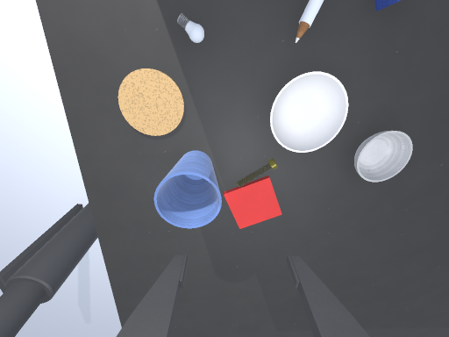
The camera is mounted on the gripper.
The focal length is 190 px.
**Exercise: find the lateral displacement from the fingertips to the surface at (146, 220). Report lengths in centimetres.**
left: 15.4cm

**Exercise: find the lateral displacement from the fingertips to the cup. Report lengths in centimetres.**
left: 6.0cm

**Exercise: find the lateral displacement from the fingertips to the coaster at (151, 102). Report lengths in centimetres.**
left: 11.1cm

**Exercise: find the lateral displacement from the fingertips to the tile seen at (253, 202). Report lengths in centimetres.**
right: 4.6cm

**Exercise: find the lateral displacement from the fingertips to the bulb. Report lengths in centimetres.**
left: 4.6cm

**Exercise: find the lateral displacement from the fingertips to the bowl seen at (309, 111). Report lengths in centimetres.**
right: 12.3cm

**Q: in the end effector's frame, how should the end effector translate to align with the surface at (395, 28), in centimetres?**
right: 22.2cm, up: 14.8cm

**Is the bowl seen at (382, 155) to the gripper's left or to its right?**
right

